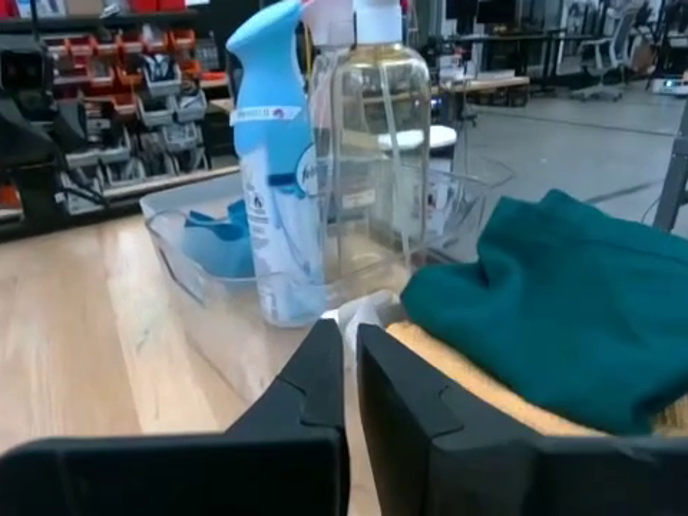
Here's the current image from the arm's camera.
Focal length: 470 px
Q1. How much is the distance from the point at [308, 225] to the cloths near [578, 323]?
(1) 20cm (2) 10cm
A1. (1) 20cm

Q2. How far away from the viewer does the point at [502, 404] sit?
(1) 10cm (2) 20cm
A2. (2) 20cm

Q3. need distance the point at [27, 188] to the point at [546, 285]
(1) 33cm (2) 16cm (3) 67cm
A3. (3) 67cm

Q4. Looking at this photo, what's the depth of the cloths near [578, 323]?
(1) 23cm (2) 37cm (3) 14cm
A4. (1) 23cm

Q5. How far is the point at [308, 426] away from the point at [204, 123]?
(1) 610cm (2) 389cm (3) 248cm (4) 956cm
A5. (3) 248cm

